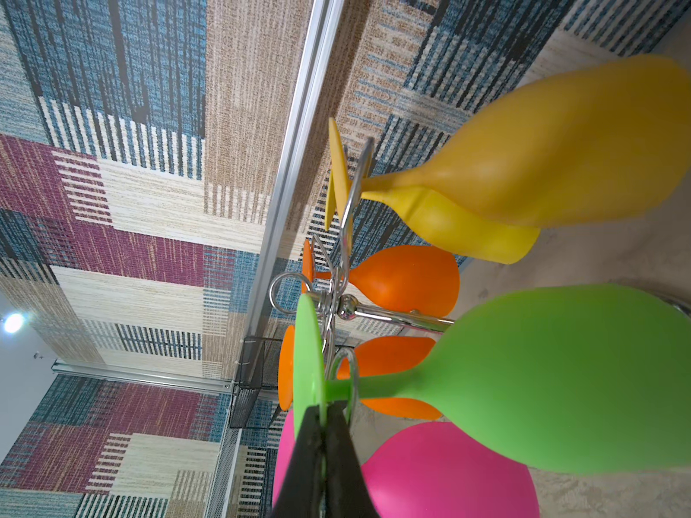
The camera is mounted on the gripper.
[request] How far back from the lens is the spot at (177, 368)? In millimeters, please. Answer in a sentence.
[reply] The distance from the camera to the spot at (177, 368) is 911 millimeters.
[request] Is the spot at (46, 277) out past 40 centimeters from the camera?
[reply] Yes.
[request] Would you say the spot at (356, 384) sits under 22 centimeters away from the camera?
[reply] Yes.
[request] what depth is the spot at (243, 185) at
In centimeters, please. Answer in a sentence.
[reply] The estimated depth of the spot at (243, 185) from the camera is 47.5 centimeters.
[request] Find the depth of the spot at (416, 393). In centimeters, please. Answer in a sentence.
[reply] Relative to the camera, the spot at (416, 393) sits at a depth of 13.1 centimeters.
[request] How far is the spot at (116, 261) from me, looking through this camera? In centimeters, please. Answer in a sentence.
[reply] Measured from the camera, the spot at (116, 261) is 55.9 centimeters away.
